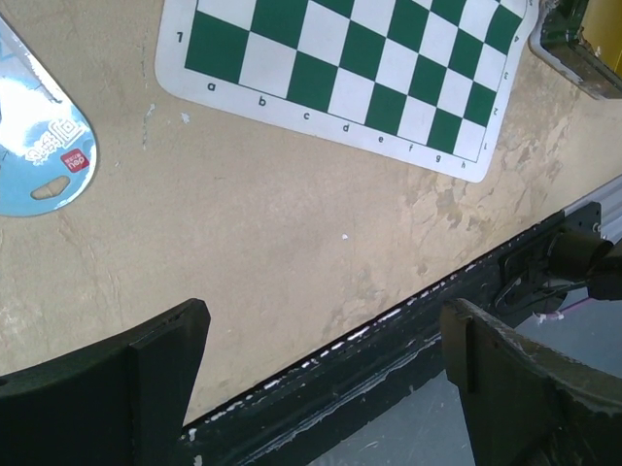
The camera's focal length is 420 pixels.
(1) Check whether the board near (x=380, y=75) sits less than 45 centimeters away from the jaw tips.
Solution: Yes
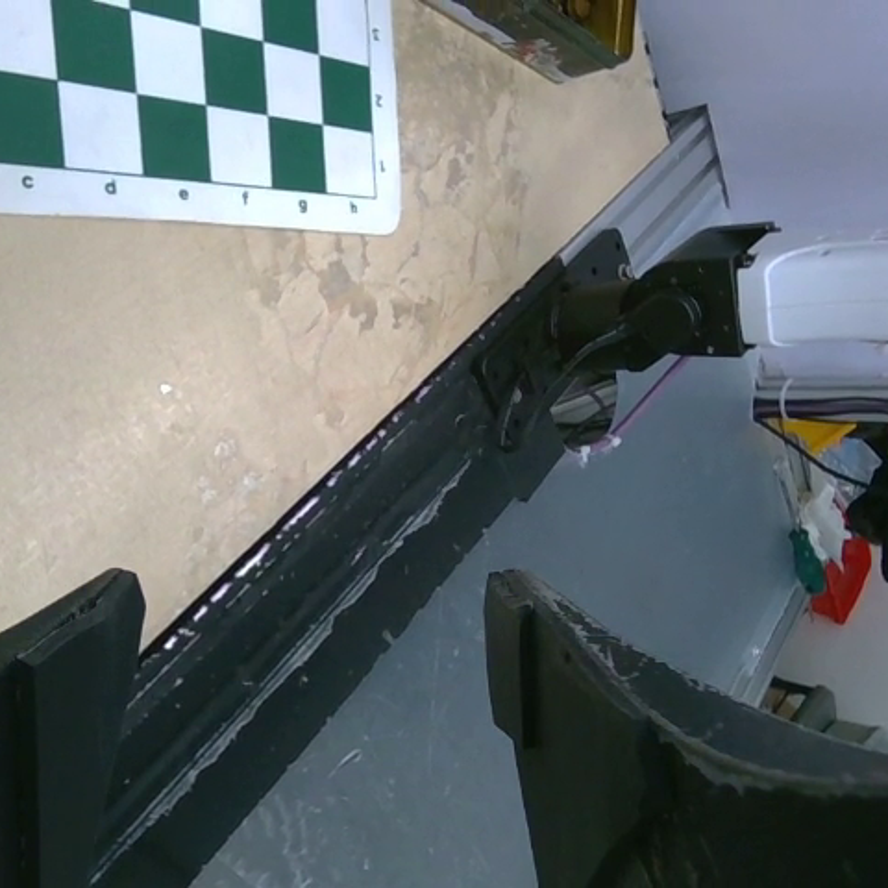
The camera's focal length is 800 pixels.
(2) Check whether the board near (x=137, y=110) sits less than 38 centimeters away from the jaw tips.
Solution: Yes
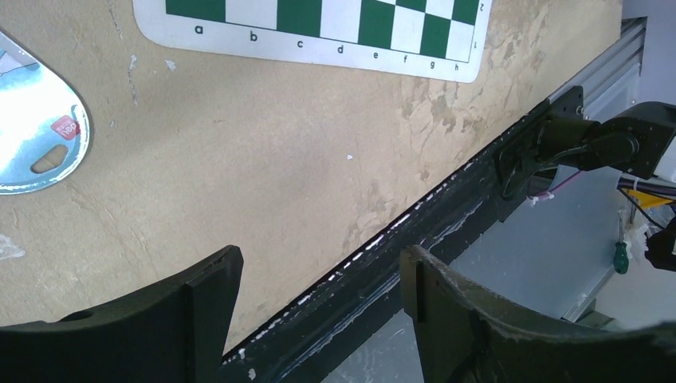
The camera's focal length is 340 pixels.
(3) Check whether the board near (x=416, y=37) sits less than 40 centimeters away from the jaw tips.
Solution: Yes
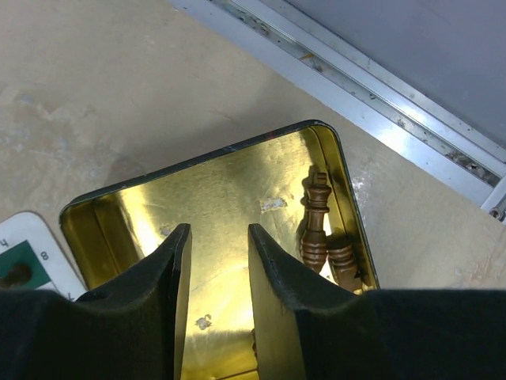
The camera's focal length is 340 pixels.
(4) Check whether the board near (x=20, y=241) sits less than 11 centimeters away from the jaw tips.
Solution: No
